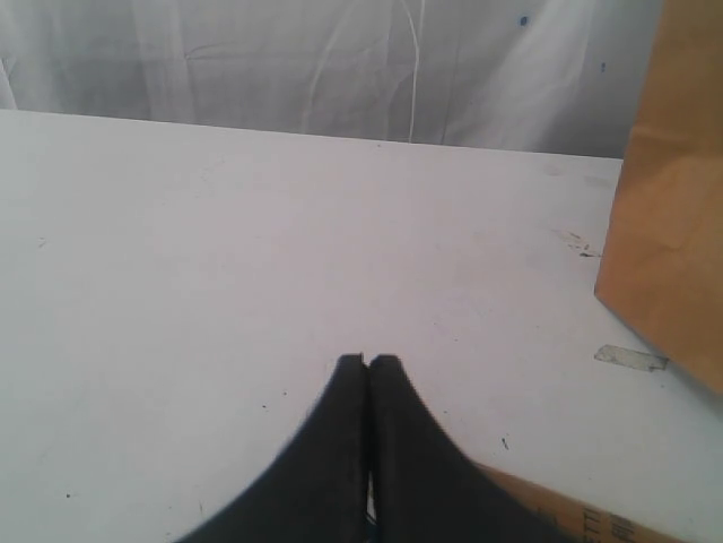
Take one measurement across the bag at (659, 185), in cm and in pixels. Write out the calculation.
True span ~ 22.7 cm
Opposite edges: (659, 23), (659, 350)
Span in the image = 350 - 23 = 327 px
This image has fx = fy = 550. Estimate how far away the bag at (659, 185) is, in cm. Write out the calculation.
Depth = focal length * true span / span in the image = 550 * 22.7 / 327 = 38.2 cm
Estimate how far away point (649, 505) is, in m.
0.299
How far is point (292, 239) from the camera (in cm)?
49.9
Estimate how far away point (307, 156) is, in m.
0.663
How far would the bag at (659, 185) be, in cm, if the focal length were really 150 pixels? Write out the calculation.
Depth = focal length * true span / span in the image = 150 * 22.7 / 327 = 10.4 cm
